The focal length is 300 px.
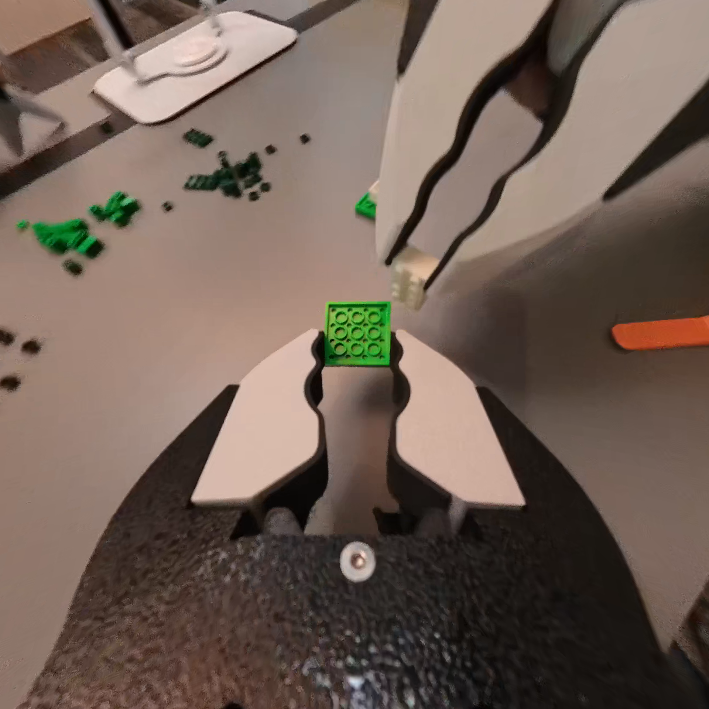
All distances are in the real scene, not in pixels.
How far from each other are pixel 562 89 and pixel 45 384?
309mm

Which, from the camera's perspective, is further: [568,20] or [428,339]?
[428,339]

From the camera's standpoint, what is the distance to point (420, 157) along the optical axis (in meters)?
0.094

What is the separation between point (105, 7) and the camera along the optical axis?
96.3 centimetres

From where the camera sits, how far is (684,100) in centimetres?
7.1

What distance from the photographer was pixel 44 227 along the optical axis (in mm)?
262

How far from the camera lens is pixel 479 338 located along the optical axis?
7.21 inches

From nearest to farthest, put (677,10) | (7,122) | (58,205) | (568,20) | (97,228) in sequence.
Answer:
(677,10)
(568,20)
(97,228)
(58,205)
(7,122)

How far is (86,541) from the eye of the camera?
6.30 inches

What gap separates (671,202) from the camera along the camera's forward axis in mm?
209

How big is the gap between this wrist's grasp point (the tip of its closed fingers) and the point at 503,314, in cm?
10.5

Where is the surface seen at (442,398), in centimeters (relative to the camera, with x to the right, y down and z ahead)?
(2.6, 1.3, 8.9)

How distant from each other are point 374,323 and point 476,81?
89mm

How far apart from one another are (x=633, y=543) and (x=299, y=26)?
0.610 meters

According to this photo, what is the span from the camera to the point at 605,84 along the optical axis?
7.4cm

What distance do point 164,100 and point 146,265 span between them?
0.244 m

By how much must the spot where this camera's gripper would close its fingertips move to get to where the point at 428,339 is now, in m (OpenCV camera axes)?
(0.046, 0.000, 0.043)

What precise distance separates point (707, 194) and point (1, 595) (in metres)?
0.493

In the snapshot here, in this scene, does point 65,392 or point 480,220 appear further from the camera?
point 65,392

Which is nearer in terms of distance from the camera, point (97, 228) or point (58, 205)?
point (97, 228)

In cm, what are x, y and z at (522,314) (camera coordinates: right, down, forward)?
(10.5, -2.5, 18.6)

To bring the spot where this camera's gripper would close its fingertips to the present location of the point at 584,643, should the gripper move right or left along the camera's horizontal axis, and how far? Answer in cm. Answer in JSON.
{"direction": "right", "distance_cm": 3.1}

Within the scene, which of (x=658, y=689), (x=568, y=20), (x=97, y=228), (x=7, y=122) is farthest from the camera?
(x=7, y=122)

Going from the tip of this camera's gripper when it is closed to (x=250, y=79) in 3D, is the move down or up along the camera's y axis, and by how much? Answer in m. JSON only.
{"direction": "up", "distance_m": 0.313}

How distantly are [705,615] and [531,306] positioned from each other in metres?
0.158

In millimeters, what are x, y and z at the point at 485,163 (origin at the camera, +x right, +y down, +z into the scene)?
(109, -159, 247)

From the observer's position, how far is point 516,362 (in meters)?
0.174
